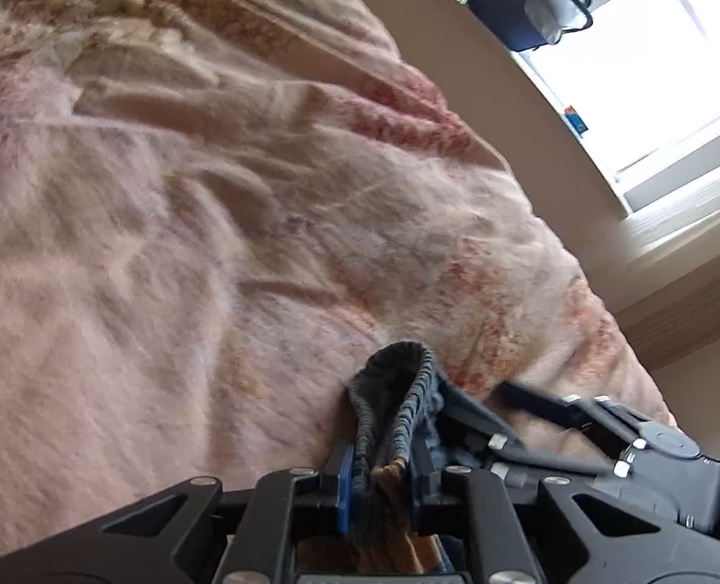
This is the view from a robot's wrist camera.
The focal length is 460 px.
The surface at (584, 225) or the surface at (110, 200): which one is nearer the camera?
The surface at (110, 200)
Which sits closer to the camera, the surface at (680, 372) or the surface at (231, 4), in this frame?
The surface at (231, 4)
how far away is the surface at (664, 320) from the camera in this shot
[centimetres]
146.7 cm
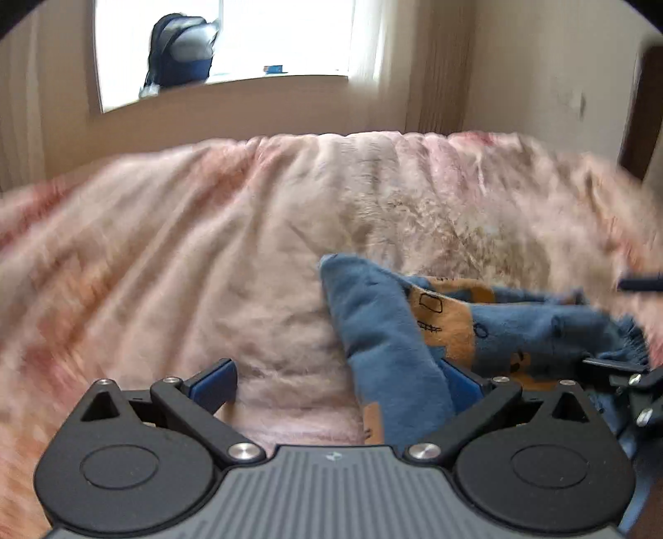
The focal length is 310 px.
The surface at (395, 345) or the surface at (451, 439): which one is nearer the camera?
The surface at (451, 439)
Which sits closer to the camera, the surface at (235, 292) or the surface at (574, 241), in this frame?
The surface at (235, 292)
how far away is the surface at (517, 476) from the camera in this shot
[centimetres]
4.6 cm
